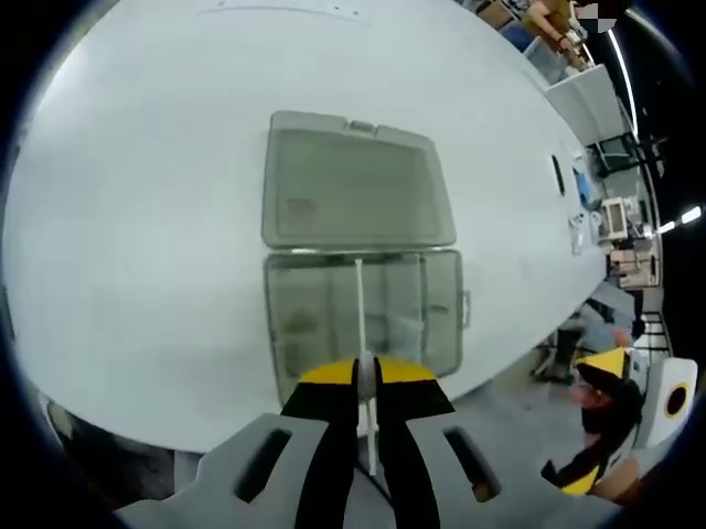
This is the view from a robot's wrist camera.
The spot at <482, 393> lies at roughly 27.3cm from the camera.
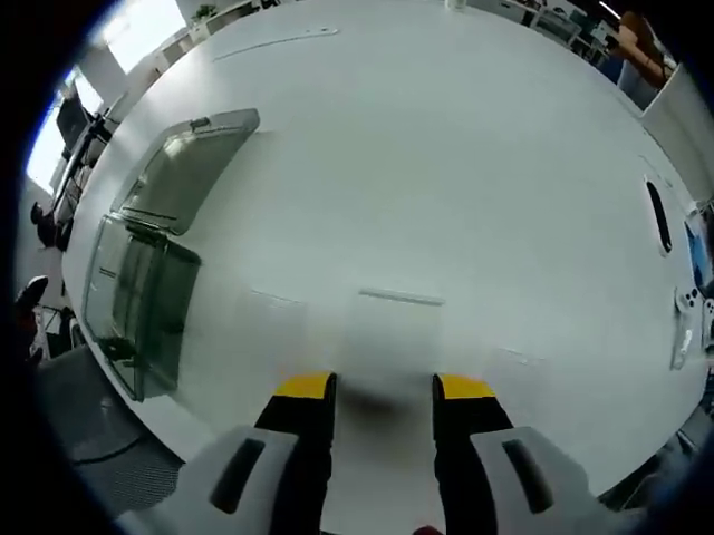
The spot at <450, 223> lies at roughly 14.1cm from the camera.
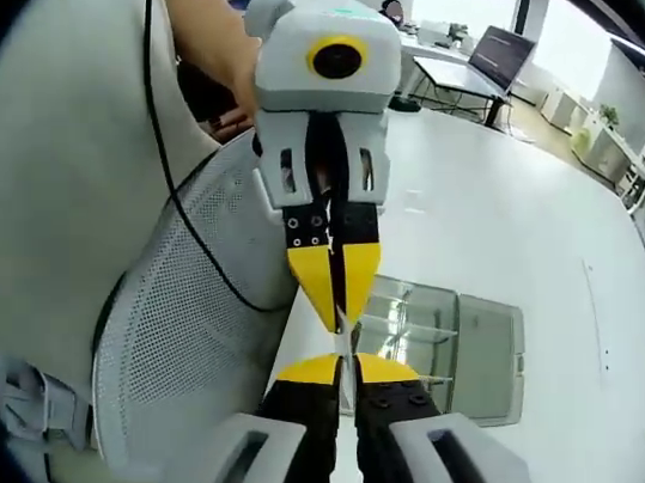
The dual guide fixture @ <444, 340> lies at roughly 26.1cm from the camera.
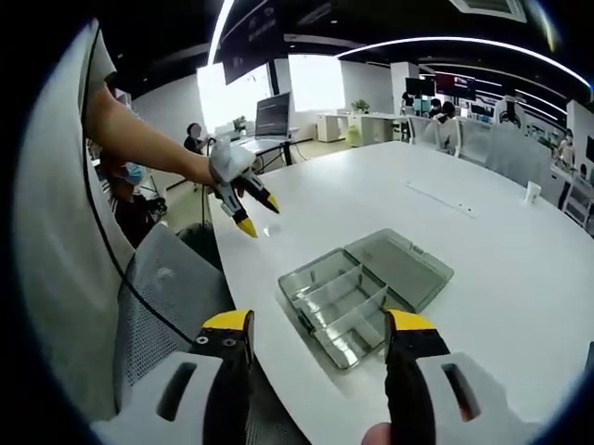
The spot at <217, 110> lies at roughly 325.4cm from the camera.
